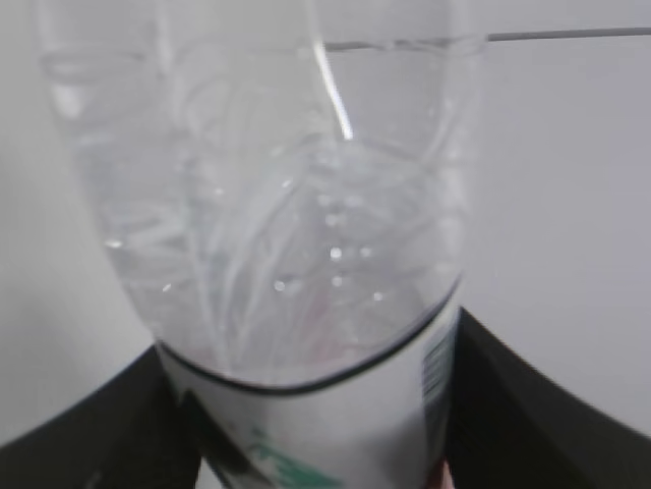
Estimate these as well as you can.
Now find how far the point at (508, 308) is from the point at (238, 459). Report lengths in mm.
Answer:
Approx. 334 millimetres.
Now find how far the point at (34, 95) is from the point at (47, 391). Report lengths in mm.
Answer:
Approx. 135 millimetres.
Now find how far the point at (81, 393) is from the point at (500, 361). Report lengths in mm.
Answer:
Approx. 235 millimetres.
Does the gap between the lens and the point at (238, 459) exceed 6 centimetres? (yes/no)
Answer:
Yes.
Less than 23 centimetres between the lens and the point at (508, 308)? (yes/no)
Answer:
No.
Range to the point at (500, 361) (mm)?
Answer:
Approx. 89 millimetres.
